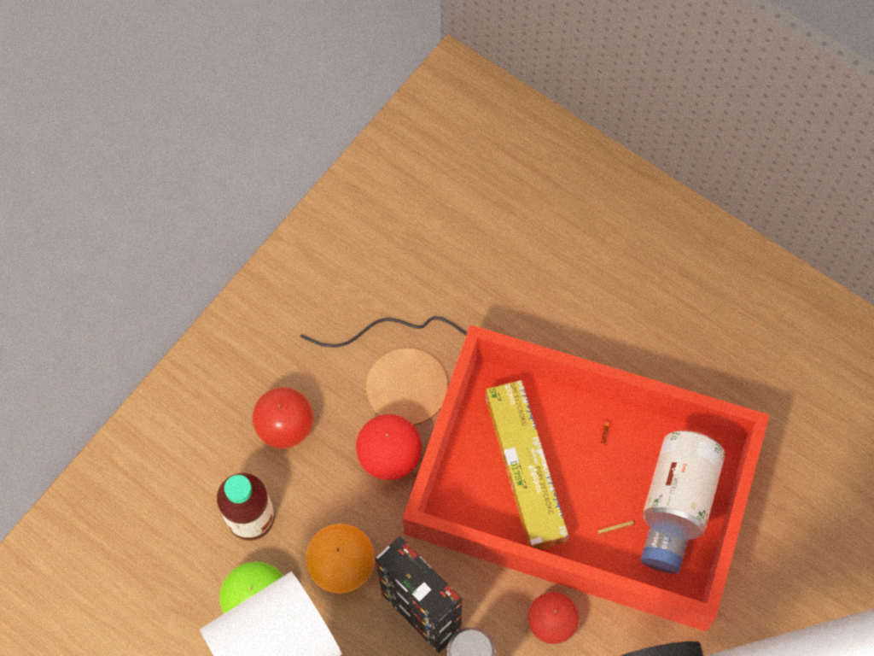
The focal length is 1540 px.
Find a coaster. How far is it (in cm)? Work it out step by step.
Pixel: (407, 385)
Edge pixels: (368, 373), (444, 395)
Size in the image = sqrt((444 - 368)**2 + (395 - 373)**2) = 79 px
Physical size ~ 10.1 cm
Distance = focal length * physical size / size in the image = 1540 * 10.1 / 79 = 196.9 cm
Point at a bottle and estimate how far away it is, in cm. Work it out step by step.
Pixel: (246, 506)
Edge pixels: (223, 517), (268, 495)
Size in the image = sqrt((268 - 223)**2 + (517 - 495)**2) = 50 px
Physical size ~ 5.7 cm
Distance = focal length * physical size / size in the image = 1540 * 5.7 / 50 = 175.6 cm
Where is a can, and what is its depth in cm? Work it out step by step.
Pixel: (684, 484)
Edge pixels: (670, 535), (699, 432)
Size in the image = sqrt((699 - 670)**2 + (535 - 432)**2) = 107 px
Physical size ~ 12.6 cm
Distance = focal length * physical size / size in the image = 1540 * 12.6 / 107 = 181.3 cm
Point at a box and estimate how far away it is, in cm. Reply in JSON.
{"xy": [419, 594], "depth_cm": 167.7}
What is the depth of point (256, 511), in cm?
180.5
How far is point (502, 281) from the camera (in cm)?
201.6
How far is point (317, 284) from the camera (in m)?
2.017
